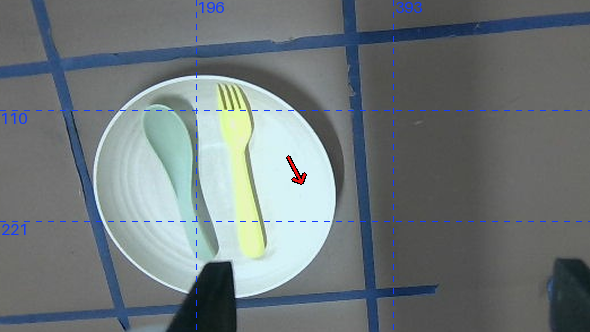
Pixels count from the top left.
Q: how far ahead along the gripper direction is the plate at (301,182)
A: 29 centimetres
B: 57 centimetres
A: A
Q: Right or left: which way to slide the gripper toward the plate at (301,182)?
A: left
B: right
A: A
